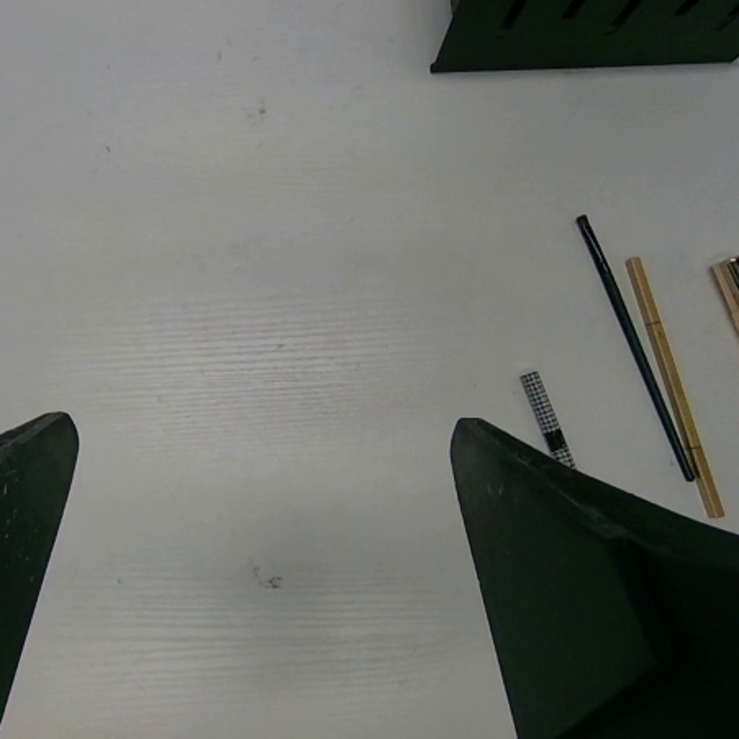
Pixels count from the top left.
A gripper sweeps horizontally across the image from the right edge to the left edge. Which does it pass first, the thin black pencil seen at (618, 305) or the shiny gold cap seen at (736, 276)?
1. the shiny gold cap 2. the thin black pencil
1
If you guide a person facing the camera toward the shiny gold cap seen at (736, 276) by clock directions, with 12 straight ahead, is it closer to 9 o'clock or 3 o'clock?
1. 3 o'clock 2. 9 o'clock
2
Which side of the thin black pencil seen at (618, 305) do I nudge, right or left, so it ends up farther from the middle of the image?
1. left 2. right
1
